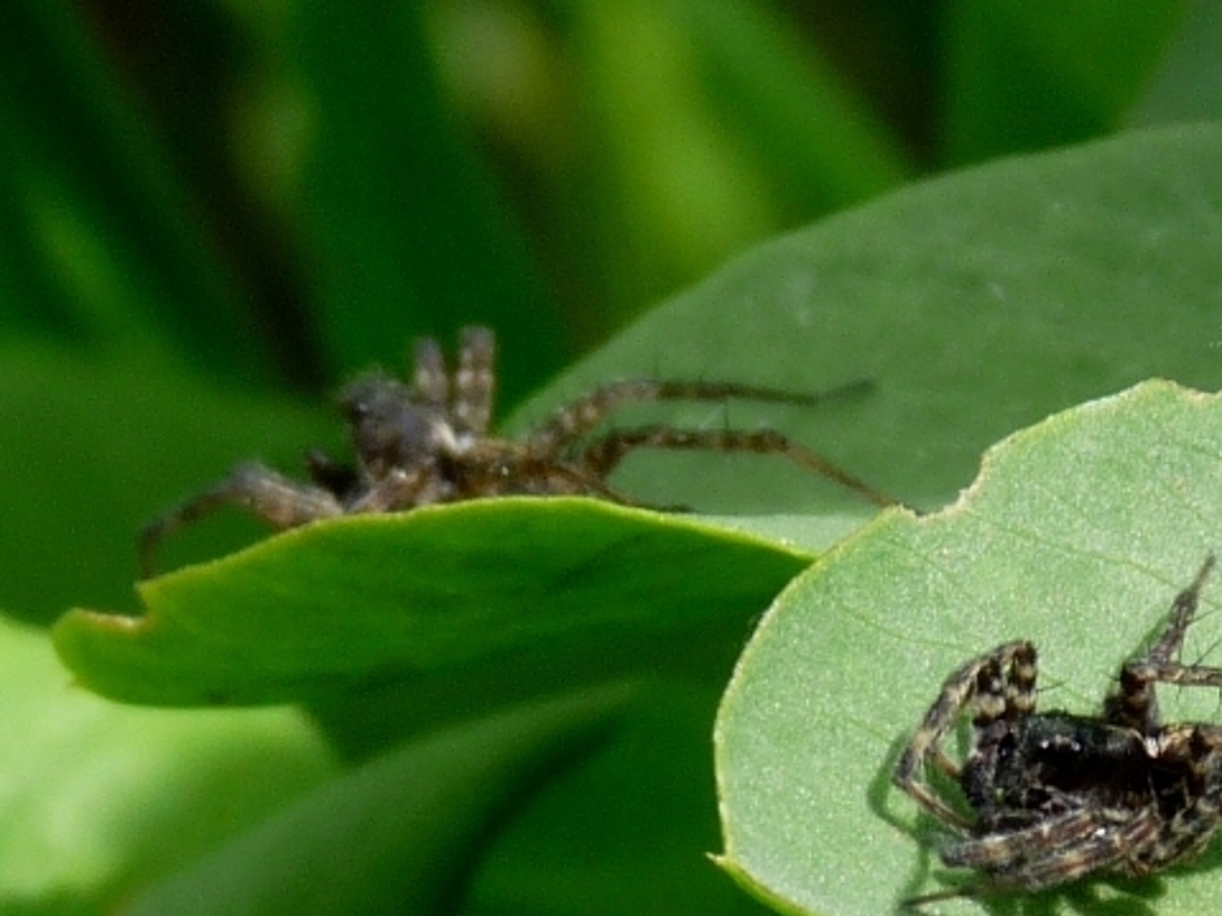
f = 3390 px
<question>What's the z-distance of the small green leaf at (437, 611) from the camera?
a: 6.5 centimeters
b: 12.9 centimeters</question>
<answer>a</answer>
